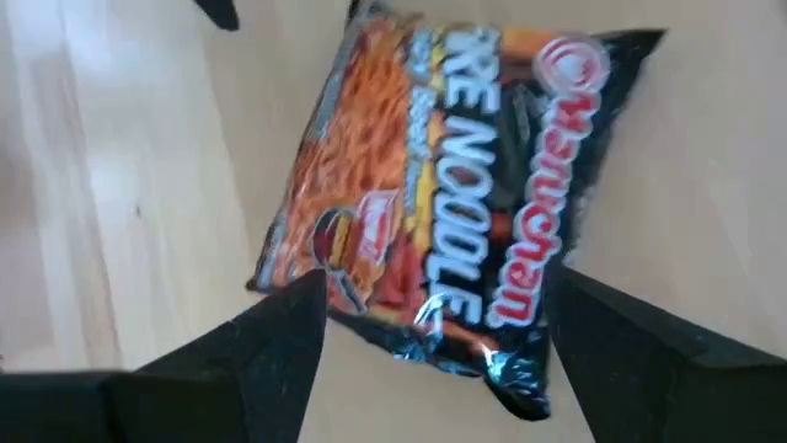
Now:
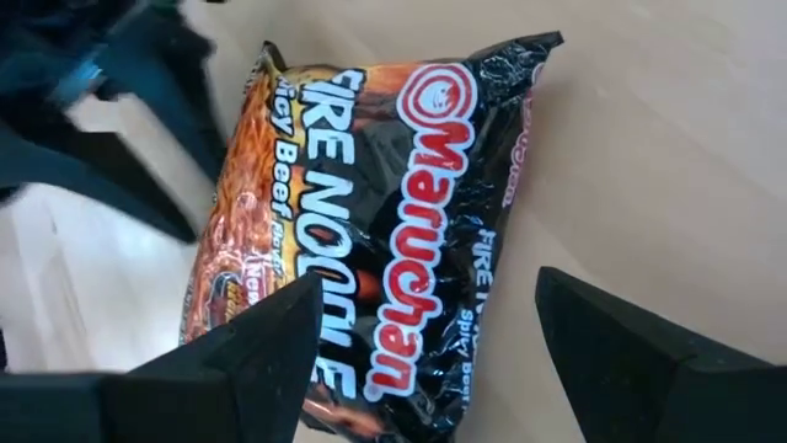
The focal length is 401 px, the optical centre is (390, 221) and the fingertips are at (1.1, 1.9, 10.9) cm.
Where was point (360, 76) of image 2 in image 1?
[497, 35]
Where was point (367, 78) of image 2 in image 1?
[503, 38]
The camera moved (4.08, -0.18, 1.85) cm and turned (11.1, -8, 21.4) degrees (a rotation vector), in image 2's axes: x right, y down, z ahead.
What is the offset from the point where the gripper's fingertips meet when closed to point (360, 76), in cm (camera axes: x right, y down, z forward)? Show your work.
In image 1: (497, 35)
Lens distortion: small
Without the rotation = (497, 35) rotated by (-11.1, 8, -21.4) degrees = (488, 82)
Disparity in x = 488 - 360 = 128 px
Pixels from centre = 488 - 390 = 98 px
Depth = (focal length * move right - pixels from centre * move ahead) / disparity = (401 * 4.08 - 98 * 1.85) / 128 = (1636.08 - 181.3) / 128 = 1454.78 / 128 = 11.4 cm
Right of the camera = (x - centre x) * depth / focal length = (360 - 390) * 11.4 / 401 = -0.9 cm
Down from the camera = (y - centre y) * depth / focal length = (76 - 221) * 11.4 / 401 = -4.1 cm
From the fingertips = (right, down, depth) - fingertips = (-0.9, -4.1, 11.4) - (1.1, 1.9, 10.9) = (-2.0, -6.0, 0.5) cm
If I closed now, would that point be between the fingertips? no
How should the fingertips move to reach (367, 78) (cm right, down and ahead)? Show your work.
In image 1: (503, 38)
Lens distortion: small
Without the rotation = (503, 38) rotated by (-11.1, 8, -21.4) degrees = (495, 82)
Disparity in x = 495 - 367 = 128 px
Pixels from centre = 495 - 390 = 105 px
Depth = (focal length * move right - pixels from centre * move ahead) / disparity = (401 * 4.08 - 105 * 1.85) / 128 = (1636.08 - 194.25) / 128 = 1441.83 / 128 = 11.3 cm
Right of the camera = (x - centre x) * depth / focal length = (367 - 390) * 11.3 / 401 = -0.6 cm
Down from the camera = (y - centre y) * depth / focal length = (78 - 221) * 11.3 / 401 = -4.0 cm
From the fingertips = (right, down, depth) - fingertips = (-0.6, -4.0, 11.3) - (1.1, 1.9, 10.9) = (-1.7, -5.9, 0.4) cm
If I closed now, would that point be between the fingertips? no
